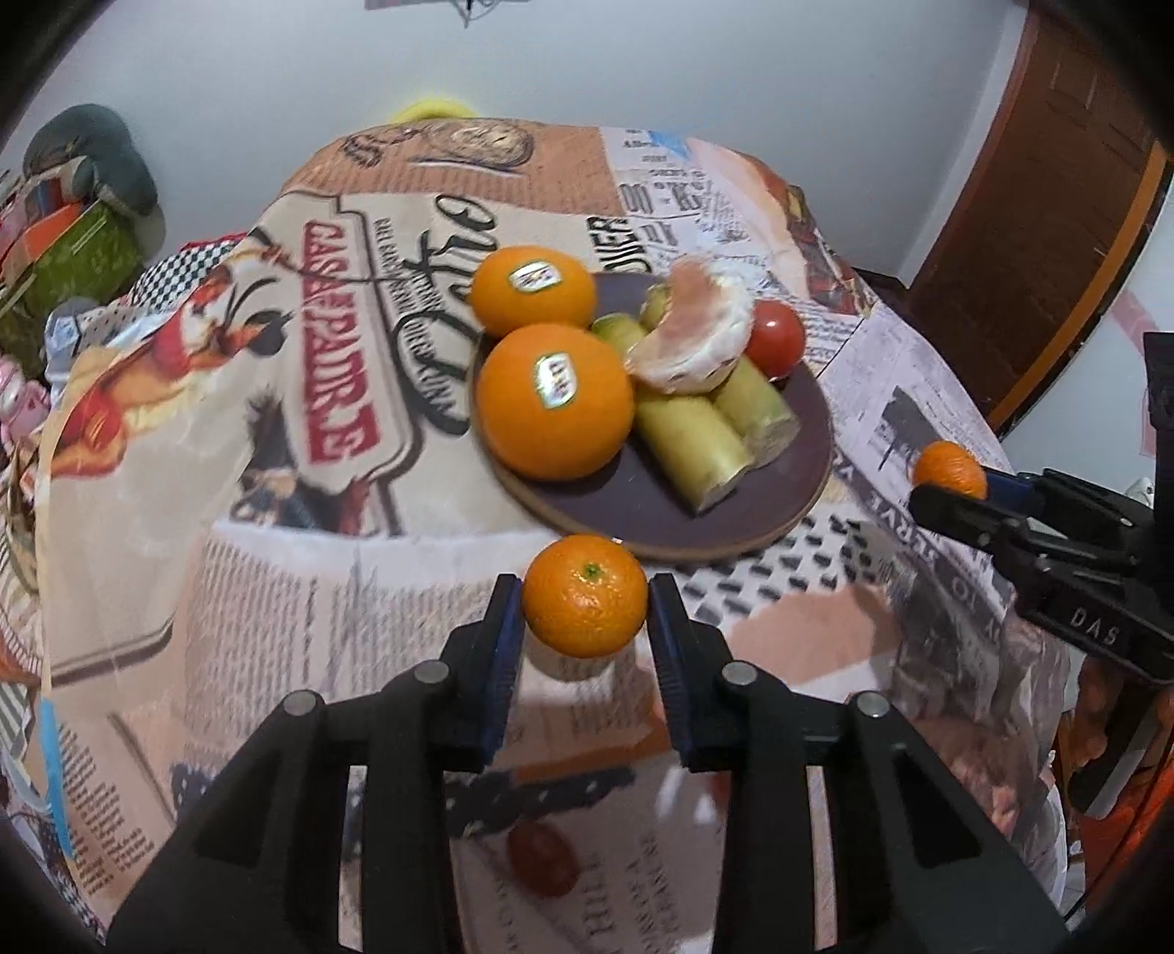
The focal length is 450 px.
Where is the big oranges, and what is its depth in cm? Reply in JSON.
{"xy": [555, 401], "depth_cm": 15.7}
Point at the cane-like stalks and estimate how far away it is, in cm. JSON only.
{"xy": [694, 448], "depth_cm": 18.2}
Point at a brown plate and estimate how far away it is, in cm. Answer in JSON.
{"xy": [734, 529], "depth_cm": 18.9}
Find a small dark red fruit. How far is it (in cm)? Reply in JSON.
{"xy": [544, 859], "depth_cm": 9.8}
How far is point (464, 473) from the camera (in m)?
0.194
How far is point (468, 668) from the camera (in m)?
0.082
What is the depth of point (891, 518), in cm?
22.5
